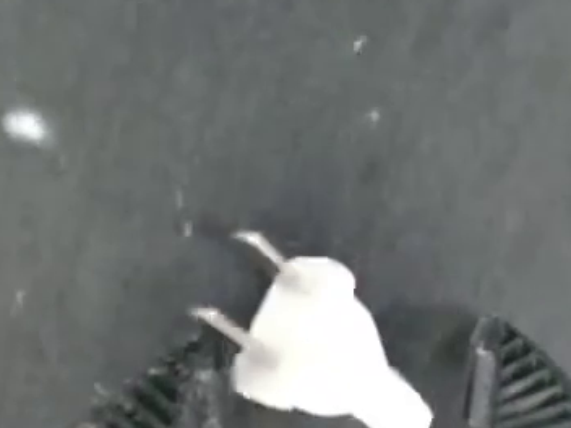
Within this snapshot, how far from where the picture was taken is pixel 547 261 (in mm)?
123

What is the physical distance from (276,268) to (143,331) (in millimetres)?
26

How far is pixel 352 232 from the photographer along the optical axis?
4.69 inches

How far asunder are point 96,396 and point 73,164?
4.5 cm

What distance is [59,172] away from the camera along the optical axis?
11.3cm

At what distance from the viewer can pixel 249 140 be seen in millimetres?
111

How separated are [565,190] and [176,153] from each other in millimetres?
62

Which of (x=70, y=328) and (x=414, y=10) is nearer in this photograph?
(x=414, y=10)

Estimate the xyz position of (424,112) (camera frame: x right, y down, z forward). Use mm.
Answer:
(21, -15, 110)

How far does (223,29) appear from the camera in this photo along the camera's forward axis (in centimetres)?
10.4

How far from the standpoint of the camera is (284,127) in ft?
0.363

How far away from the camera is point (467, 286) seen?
125mm

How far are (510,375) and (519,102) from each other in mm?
41

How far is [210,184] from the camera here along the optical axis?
0.114 meters

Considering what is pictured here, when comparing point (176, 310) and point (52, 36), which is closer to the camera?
point (52, 36)

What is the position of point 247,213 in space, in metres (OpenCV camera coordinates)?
(-0.006, 0.000, 0.117)

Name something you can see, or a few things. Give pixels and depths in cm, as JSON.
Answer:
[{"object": "white two-prong plug", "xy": [305, 344], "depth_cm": 11.4}, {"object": "desk", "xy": [28, 5], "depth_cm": 10.1}]
